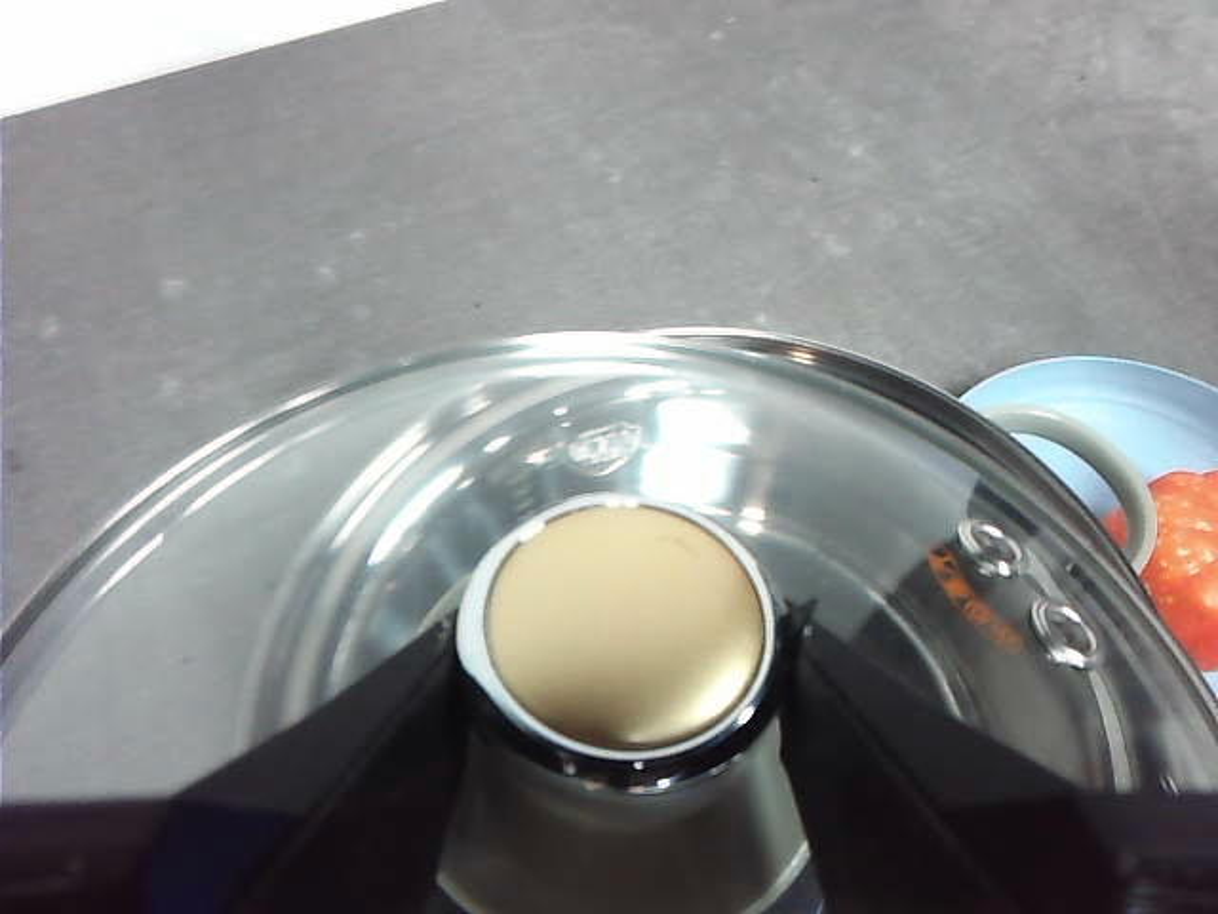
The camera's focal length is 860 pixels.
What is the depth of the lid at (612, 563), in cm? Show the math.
Physical size ≈ 20.2 cm
Edges: (69, 567), (1120, 560)
Size in pixels = √((1120 − 69)² + (567 − 560)²) = 1051 px
Distance = focal length × physical size / size in pixels = 860 × 20.2 / 1051 = 16.5 cm
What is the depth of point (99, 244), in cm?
49.1
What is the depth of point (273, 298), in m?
0.47
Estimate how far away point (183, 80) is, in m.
0.57
